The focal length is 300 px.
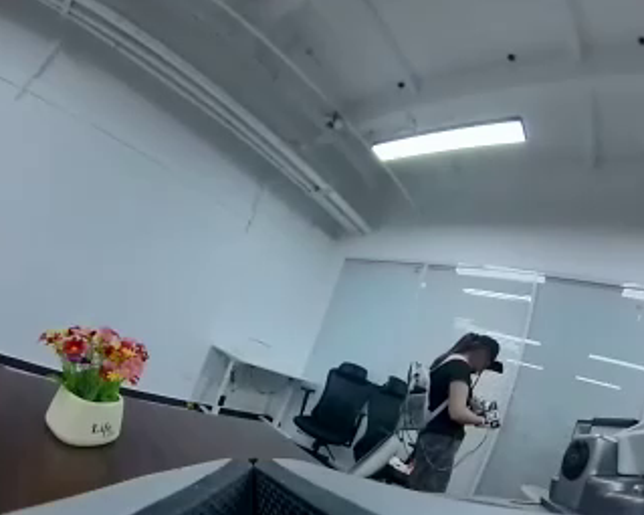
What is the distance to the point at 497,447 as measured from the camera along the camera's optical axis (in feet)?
6.83

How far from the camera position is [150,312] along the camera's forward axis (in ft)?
7.90

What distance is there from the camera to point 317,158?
3569mm

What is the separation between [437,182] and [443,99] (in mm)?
1146

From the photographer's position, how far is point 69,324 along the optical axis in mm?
1869

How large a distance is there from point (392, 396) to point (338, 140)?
2.67m

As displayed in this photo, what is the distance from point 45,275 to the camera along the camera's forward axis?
5.724 ft

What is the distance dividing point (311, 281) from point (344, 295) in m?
0.49

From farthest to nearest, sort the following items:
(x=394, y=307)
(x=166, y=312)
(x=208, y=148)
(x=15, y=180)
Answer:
1. (x=394, y=307)
2. (x=208, y=148)
3. (x=166, y=312)
4. (x=15, y=180)

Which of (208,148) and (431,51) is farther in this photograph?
(208,148)

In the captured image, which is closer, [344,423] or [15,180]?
[15,180]

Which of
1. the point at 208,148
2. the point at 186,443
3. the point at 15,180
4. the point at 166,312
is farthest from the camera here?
the point at 208,148

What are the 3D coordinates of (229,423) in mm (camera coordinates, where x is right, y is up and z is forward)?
(-247, -465, 740)

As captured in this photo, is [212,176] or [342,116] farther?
[212,176]

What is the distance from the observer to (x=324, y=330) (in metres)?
3.63

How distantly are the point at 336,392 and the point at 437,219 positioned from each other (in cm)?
217.7

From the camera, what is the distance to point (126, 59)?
2.23m

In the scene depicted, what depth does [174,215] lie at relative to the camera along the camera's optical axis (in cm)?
261.3

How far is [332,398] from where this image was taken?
2.83 m

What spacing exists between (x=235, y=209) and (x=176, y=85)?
132.2cm

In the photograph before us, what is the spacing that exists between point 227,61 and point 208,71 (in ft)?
0.80

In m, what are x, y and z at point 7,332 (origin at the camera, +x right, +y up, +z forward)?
(-2.372, -0.489, 1.485)

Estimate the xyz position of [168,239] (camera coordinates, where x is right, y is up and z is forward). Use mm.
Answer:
(-1386, 202, 2558)
